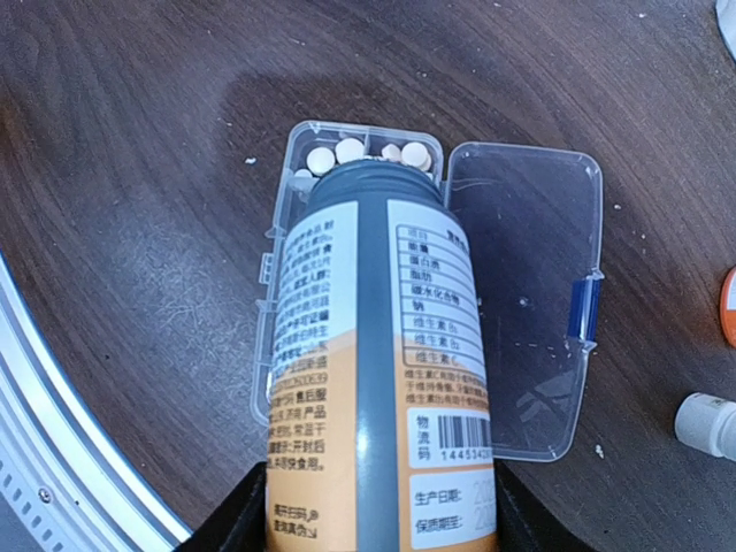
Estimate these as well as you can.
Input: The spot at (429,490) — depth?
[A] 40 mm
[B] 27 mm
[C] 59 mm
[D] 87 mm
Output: C
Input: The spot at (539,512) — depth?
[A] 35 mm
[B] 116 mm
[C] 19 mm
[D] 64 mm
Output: D
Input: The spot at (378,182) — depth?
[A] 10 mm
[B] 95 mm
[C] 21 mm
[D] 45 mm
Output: B
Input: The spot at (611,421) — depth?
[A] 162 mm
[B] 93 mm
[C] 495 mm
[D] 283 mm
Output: A
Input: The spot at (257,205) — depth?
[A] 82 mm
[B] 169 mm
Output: B
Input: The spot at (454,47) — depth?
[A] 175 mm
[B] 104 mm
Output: A
